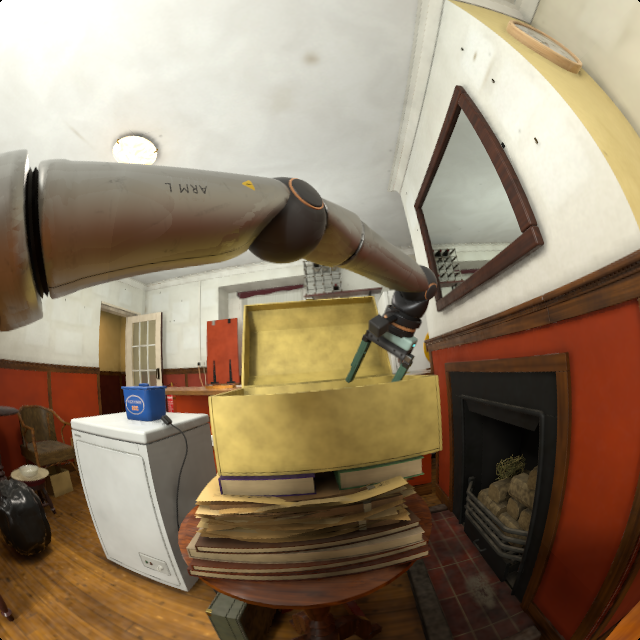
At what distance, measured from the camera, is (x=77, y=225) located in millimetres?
89

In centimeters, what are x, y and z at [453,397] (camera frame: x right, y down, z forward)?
(75.8, 44.0, 137.4)

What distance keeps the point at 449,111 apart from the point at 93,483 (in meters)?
2.35

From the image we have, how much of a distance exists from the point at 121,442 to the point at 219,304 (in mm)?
2858

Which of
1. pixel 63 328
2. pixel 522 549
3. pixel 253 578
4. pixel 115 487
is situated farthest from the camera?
pixel 63 328

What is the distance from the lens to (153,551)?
2.400 ft

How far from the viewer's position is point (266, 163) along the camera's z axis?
5.504 feet

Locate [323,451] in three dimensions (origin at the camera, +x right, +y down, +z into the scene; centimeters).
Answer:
(0.6, 21.3, 40.6)

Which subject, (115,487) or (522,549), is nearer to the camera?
(522,549)

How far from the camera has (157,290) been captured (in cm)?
365.1

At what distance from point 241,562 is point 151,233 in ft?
1.53

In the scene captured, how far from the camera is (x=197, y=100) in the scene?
102.8 cm

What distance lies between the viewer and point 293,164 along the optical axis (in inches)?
68.01

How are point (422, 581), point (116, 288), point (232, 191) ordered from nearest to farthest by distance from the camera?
point (232, 191) → point (422, 581) → point (116, 288)

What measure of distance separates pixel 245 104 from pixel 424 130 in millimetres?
1024

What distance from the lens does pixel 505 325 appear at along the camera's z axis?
0.82 metres

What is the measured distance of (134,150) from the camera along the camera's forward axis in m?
1.16

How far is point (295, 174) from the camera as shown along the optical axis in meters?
1.84

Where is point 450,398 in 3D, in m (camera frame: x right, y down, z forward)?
(0.752, 0.452, 1.399)

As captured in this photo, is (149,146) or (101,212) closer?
(101,212)

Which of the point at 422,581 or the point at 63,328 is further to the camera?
the point at 63,328

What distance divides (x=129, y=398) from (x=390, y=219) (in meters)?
2.70

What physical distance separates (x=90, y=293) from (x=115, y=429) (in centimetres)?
269.7
